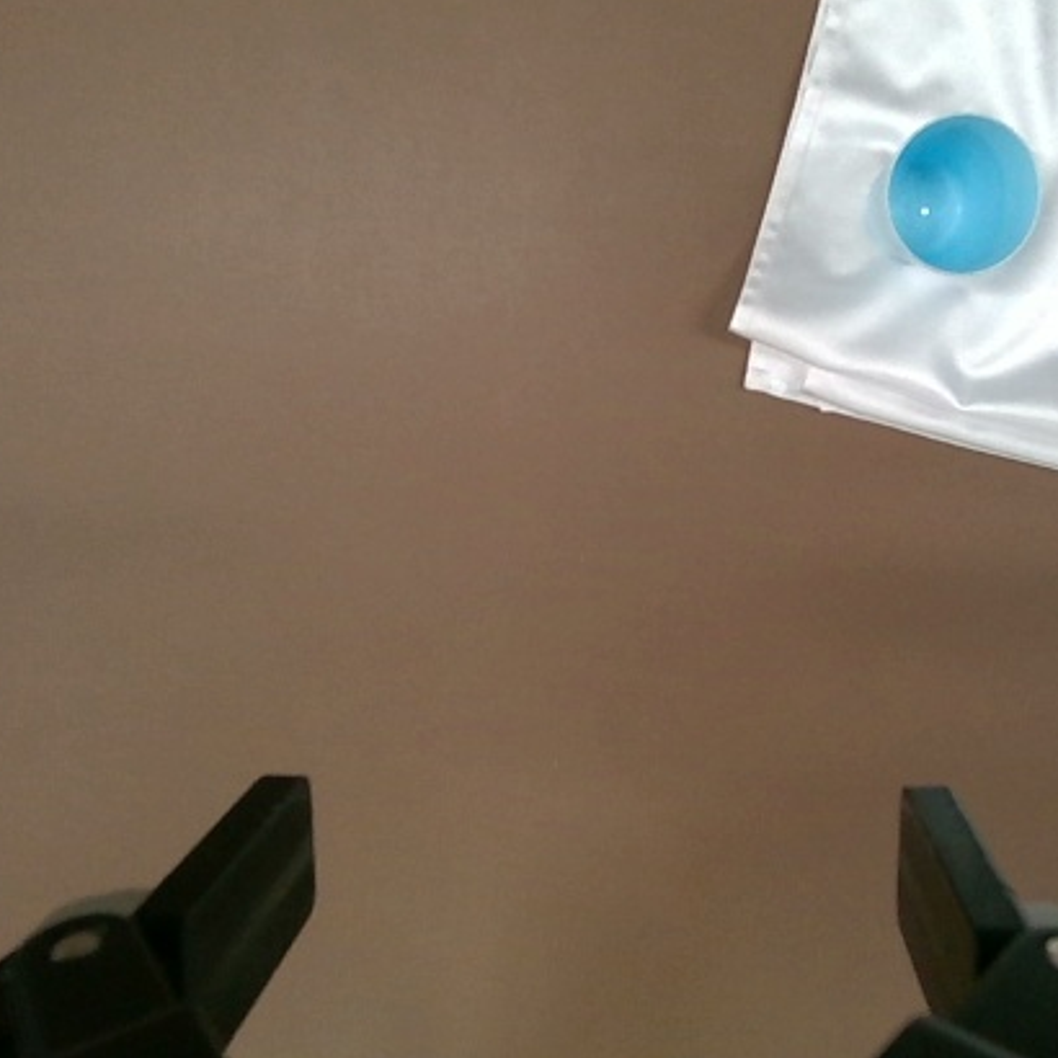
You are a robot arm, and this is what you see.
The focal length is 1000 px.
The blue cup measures 0.078 meters across.
